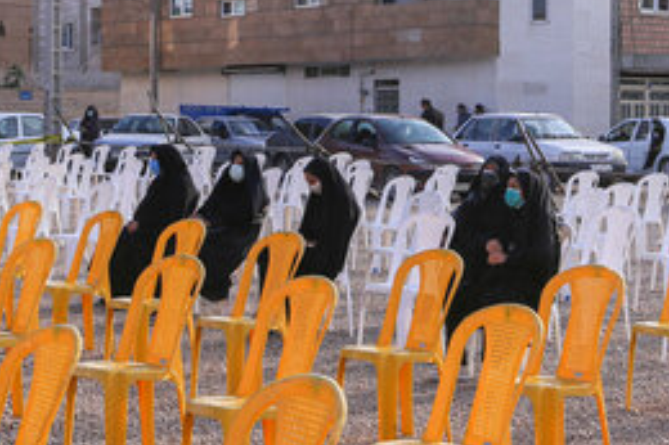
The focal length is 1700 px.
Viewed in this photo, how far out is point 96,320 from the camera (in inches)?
471

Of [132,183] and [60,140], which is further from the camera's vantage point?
[60,140]

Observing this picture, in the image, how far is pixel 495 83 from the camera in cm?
4283

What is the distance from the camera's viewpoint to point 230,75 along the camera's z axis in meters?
51.5

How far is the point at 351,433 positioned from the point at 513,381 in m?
2.54

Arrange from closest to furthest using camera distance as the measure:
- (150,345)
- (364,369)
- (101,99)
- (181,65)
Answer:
(150,345) → (364,369) → (181,65) → (101,99)

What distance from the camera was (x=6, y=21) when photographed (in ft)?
218

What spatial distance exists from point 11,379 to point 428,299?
290 cm

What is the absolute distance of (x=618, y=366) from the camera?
1053cm

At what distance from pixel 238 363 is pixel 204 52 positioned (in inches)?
1704

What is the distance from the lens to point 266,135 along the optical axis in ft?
105

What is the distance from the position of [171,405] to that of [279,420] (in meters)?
4.47

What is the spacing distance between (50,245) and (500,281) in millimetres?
2705

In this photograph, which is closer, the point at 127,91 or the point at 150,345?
the point at 150,345

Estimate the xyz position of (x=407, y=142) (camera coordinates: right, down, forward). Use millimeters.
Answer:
(1183, -1286, 27463)

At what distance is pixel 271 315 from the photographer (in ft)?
22.6

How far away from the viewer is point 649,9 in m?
43.9

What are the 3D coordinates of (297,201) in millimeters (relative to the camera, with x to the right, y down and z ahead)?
(-357, -200, 16435)

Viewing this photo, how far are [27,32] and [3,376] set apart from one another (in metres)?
63.7

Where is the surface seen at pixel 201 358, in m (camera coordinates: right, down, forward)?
(-0.82, 0.84, 10.63)

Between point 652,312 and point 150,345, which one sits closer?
point 150,345

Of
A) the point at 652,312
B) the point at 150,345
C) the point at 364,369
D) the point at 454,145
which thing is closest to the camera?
the point at 150,345

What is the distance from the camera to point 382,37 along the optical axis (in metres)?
45.0
